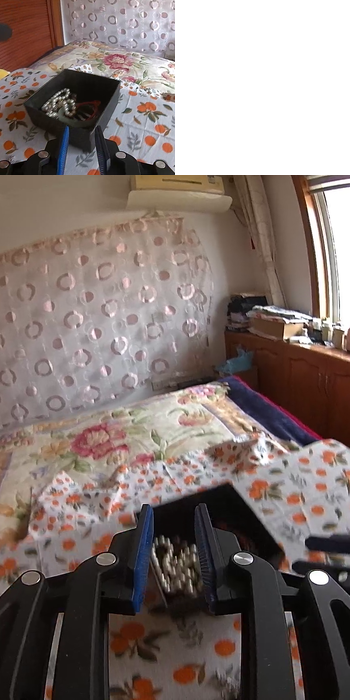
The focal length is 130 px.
How far away from the viewer does the floral quilt at pixel (x=125, y=64) sit? Measure in millimetres. Leave out the unit. 1029
How far away does the wooden wardrobe at pixel (x=1, y=6) sit from the point where this was shot? Measure in millimetres. Leave out the unit. 662
From this vantage point, how far off is the black open box at pixel (x=103, y=90)? Measure in millimetres. Leave out the unit. 254
camera to the point at (x=121, y=32) distance pls
Measure in millimetres. Leave out the unit. 1862
What's the depth to the point at (x=65, y=13)? Measure in millimetres. Leave out the unit. 2016
Which is the closer of the two, the point at (x=70, y=50) or the point at (x=174, y=61)? point at (x=70, y=50)
Distance of the point at (x=157, y=89) from the lens? Measure in millimetres. Leave out the unit. 748
For this image, determine the depth of the point at (x=92, y=105). Measure in millimetres. Leave out the unit. 231
